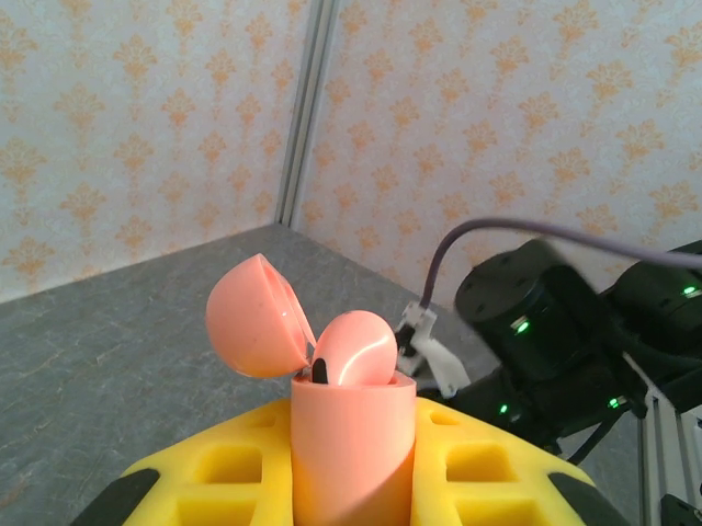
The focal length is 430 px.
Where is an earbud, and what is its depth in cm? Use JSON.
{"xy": [357, 345], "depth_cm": 7.3}
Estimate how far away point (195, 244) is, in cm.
76.8
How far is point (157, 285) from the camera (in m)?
0.613
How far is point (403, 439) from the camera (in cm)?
6.6
